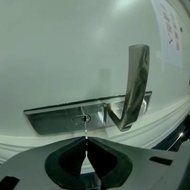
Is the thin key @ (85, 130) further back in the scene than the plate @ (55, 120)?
yep

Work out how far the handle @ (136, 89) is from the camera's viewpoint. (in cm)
Around 8.4 cm.

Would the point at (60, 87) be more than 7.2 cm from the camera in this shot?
yep

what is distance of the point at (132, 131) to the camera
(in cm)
It's about 16.9 cm away.

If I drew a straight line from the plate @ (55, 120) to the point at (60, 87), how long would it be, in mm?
Roughly 68 mm.

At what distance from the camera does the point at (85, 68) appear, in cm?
That's 11.4 cm.

